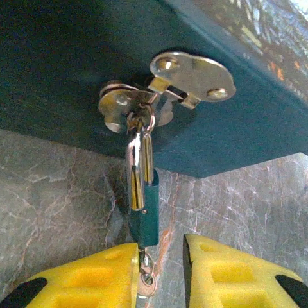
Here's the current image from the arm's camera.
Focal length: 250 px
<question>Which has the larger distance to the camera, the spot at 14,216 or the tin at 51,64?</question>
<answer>the spot at 14,216</answer>
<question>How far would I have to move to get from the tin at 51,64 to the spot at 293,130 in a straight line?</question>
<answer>7.5 cm</answer>
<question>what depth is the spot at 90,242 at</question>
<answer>9.7 cm</answer>
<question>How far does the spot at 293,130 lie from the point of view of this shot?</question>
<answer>8.2 cm</answer>
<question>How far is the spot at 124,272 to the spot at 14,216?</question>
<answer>4.2 cm</answer>
